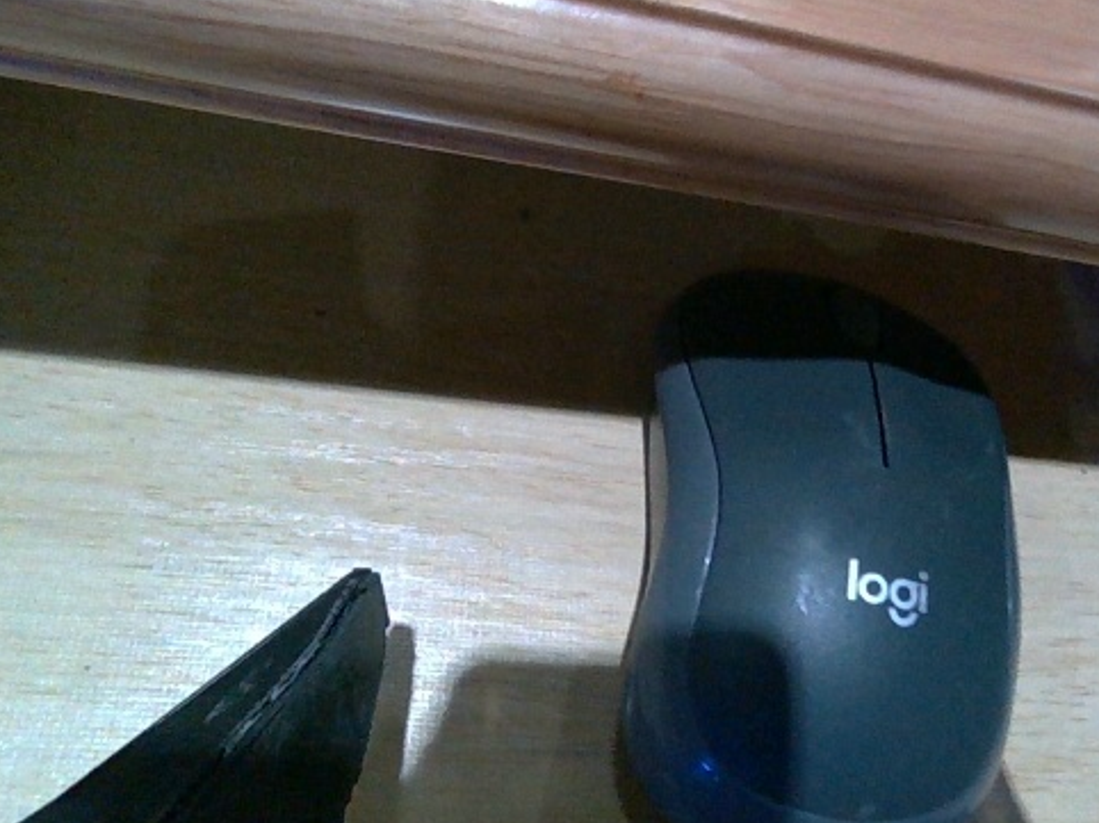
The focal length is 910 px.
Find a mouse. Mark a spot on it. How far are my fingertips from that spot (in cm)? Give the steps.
Where the fingertips would meet: pixel (744, 607), depth ≈ 10.0 cm
Mouse: pixel (821, 600), depth ≈ 11.5 cm
Forward = object depth - fingertip depth = 11.5 - 10.0 = 1.5 cm
Right of the fingertips ≈ 1.1 cm
Down from the fingertips ≈ 0.3 cm
Straight-line distance = sqrt(forward^2 + right^2 + down^2) = sqrt(1.5^2 + 1.1^2 + 0.3^2) = 1.9 cm
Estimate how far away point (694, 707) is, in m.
0.111
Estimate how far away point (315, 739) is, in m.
0.085
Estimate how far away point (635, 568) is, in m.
0.143
